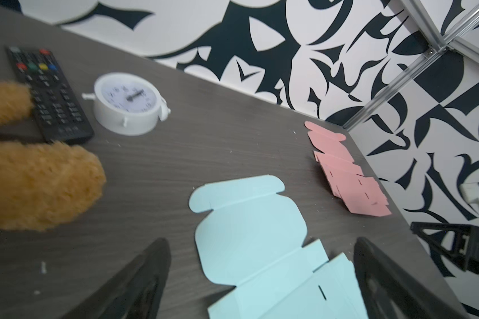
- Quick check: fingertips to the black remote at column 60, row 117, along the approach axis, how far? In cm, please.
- About 16.6 cm.
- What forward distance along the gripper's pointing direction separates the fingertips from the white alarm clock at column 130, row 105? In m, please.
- 0.221 m more.
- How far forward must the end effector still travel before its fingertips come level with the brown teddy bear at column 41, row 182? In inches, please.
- Close to 2.5 in.
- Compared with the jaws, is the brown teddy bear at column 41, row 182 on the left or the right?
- It's left for the brown teddy bear at column 41, row 182.
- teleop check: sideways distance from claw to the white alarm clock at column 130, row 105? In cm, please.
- Roughly 19.2 cm left.
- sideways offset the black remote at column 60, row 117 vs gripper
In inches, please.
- That's 9.7 in left.
